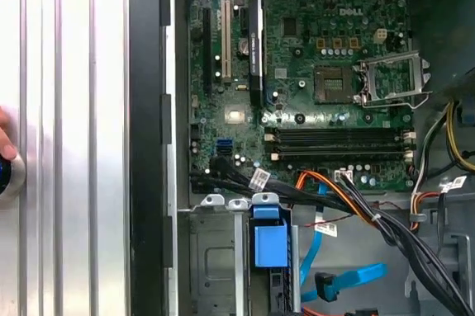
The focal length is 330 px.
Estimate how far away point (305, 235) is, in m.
0.37
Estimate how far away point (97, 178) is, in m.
0.37
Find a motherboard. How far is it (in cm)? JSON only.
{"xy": [294, 94], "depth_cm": 35.9}
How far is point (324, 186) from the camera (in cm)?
31.7
